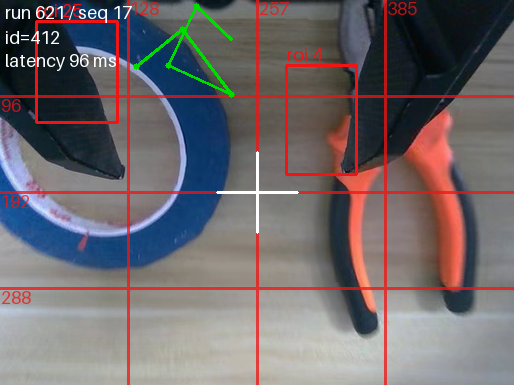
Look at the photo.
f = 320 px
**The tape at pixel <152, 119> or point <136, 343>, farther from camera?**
point <136, 343>

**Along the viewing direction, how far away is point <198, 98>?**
13.0 centimetres

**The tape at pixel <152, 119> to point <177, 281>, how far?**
8.5 centimetres

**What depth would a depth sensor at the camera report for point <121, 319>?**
17.7 centimetres

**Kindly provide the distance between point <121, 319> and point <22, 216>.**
7.4 centimetres

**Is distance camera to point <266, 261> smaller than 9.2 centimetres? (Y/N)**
N

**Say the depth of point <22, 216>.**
15.1 centimetres

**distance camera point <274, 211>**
15.1 centimetres

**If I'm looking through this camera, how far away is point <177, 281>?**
16.7 centimetres

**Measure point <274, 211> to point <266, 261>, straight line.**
2.8 centimetres

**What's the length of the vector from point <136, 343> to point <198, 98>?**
14.4 centimetres

